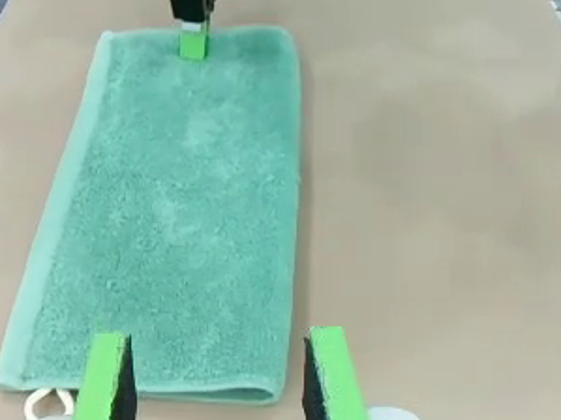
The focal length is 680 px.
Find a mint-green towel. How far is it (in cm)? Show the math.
Location: (166, 242)
Opposite edges: (47, 203), (296, 218)
Size in pixels = √((296 - 47)² + (218 - 203)²) = 249 px
Real size ≈ 18.5 cm
Distance = focal length × real size / size in pixels = 680 × 18.5 / 249 = 50.5 cm
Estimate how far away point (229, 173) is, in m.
0.514
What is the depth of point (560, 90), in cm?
56.9
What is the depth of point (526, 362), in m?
0.394
